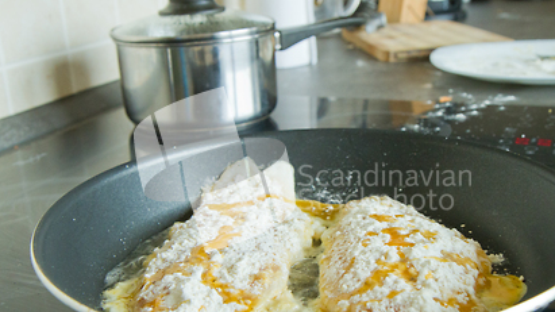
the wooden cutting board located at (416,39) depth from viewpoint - 43.0 in.
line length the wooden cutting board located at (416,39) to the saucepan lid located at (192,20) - 17.9 in.
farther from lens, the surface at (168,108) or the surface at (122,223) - The surface at (168,108).
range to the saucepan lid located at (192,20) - 28.0 in.
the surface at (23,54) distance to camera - 29.4 in.
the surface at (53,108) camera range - 30.9 in.
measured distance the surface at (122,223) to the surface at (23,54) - 9.9 in.
